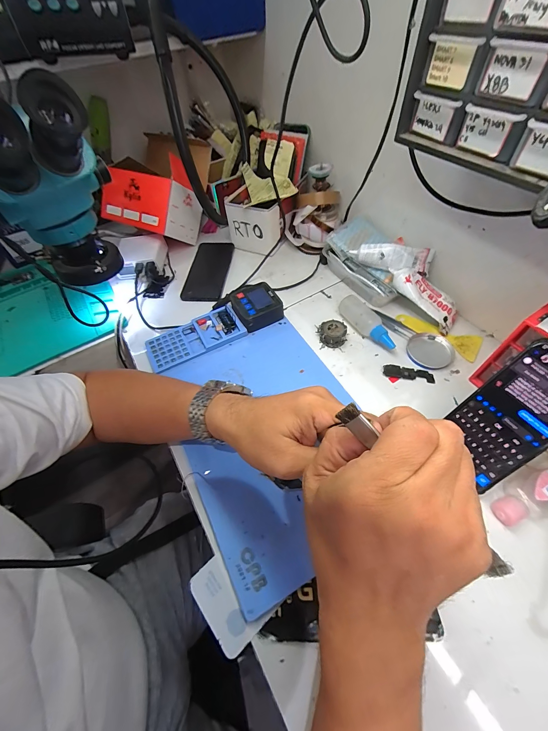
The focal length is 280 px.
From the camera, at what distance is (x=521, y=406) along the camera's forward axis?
0.290 meters

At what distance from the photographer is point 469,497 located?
148 mm

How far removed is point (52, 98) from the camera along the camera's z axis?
0.838 ft

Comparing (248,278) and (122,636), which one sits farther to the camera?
(248,278)

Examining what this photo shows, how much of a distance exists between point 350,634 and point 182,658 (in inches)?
15.47

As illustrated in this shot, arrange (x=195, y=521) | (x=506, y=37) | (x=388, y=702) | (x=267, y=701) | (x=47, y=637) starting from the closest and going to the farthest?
(x=388, y=702)
(x=506, y=37)
(x=47, y=637)
(x=195, y=521)
(x=267, y=701)

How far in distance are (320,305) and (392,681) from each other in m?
0.442

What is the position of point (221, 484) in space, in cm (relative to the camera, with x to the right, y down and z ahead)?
(-6.1, 13.7, 32.6)

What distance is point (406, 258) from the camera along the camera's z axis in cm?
45.7

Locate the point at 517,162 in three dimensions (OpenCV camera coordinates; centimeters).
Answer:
(19.8, -16.5, 23.1)

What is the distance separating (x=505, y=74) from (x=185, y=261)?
511 mm

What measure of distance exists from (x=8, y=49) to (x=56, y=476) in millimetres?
1131

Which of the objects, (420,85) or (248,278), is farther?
(248,278)

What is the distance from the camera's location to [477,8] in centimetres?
21.6

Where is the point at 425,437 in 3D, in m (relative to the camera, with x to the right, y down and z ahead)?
(0.079, 0.038, 0.148)

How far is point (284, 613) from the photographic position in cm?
26.3

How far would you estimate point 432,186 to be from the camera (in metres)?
0.367

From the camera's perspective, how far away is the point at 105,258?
435 millimetres

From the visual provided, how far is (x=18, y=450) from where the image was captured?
0.256m

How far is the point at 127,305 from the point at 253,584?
46.6 cm

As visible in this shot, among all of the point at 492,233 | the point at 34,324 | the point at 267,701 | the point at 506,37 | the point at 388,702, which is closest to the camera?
the point at 388,702

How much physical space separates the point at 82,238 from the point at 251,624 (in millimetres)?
498

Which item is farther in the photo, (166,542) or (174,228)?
(174,228)
